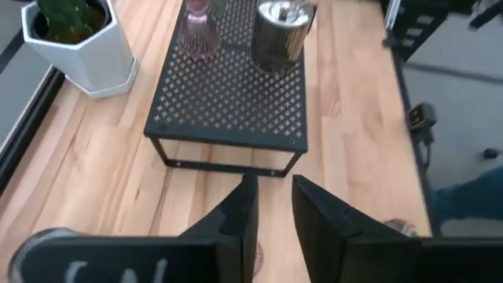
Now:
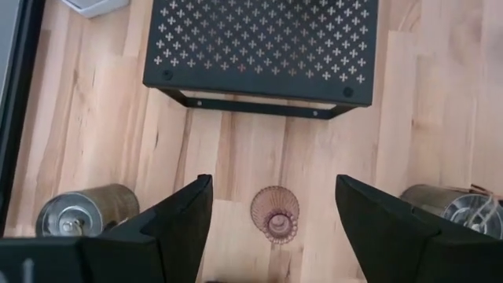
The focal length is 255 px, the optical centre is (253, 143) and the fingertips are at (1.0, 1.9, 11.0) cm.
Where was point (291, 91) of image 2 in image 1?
[252, 141]
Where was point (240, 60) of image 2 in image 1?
[216, 120]
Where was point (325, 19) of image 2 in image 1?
[273, 98]
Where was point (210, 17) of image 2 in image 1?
[196, 94]
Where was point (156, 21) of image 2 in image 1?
[158, 94]
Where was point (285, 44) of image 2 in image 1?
[247, 112]
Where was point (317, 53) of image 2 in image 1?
[268, 118]
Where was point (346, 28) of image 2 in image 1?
[287, 104]
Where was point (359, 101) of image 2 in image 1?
[298, 148]
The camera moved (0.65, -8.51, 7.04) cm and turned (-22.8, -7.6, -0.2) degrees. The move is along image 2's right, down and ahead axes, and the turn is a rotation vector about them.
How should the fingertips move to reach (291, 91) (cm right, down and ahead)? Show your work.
In image 1: (252, 141)
Lens distortion: small
Corrected for the turn = (252, 141) rotated by (22.8, 7.6, 0.2) degrees = (288, 33)
Parallax in y = 33 − 91 = -58 px
Pixels from centre = 33 − 143 = -110 px
Depth = (focal length × move down − pixels from centre × move ahead) / parallax = (255 × (-8.51) − (-110) × 7.04) / (-58) = (-2170.05 − (-774.4)) / (-58) = -1395.65 / (-58) = 24.1 cm
Right of the camera = (x − centre x) × depth / focal length = (291 − 253) × 24.1 / 255 = 3.6 cm
Down from the camera = (y − centre y) × depth / focal length = (91 − 143) × 24.1 / 255 = -4.9 cm
From the fingertips = (right, down, depth) − fingertips = (3.6, -4.9, 24.1) − (1.0, 1.9, 11.0) = (2.6, -6.8, 13.1) cm
Would closing now pinch that exact spot? no
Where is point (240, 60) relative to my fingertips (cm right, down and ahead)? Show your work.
In image 1: (216, 120)
Lens distortion: small
Corrected for the turn = (216, 120) rotated by (22.8, 7.6, 0.2) degrees = (248, 8)
Parallax in y = 8 − 60 = -52 px
Pixels from centre = 8 − 143 = -135 px
Depth = (focal length × move down − pixels from centre × move ahead) / parallax = (255 × (-8.51) − (-135) × 7.04) / (-52) = (-2170.05 − (-950.4)) / (-52) = -1219.65 / (-52) = 23.5 cm
Right of the camera = (x − centre x) × depth / focal length = (240 − 253) × 23.5 / 255 = -1.2 cm
Down from the camera = (y − centre y) × depth / focal length = (60 − 143) × 23.5 / 255 = -7.6 cm
From the fingertips = (right, down, depth) − fingertips = (-1.2, -7.6, 23.5) − (1.0, 1.9, 11.0) = (-2.2, -9.5, 12.5) cm
Would closing now pinch that exact spot? no
